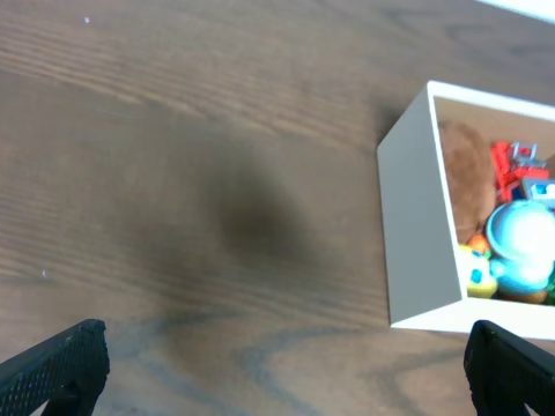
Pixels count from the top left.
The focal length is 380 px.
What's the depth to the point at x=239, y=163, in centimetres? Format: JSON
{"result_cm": 36.0}
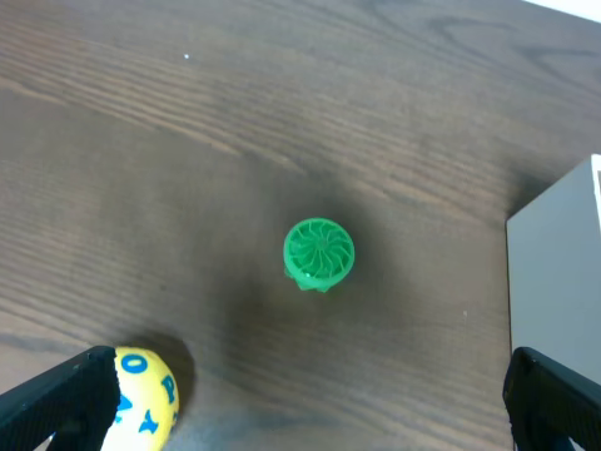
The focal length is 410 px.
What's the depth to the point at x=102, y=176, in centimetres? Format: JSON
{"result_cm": 32.7}
